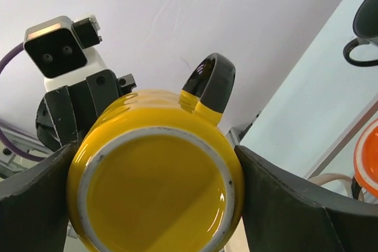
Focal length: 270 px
How deep is the dark cup at (366, 21) relative to the fingertips, in the gripper's pointing direction? 25.1 cm
Compute the lateral displacement of the dark cup at (366, 21) from the center of the fingertips. 28.2 cm to the right
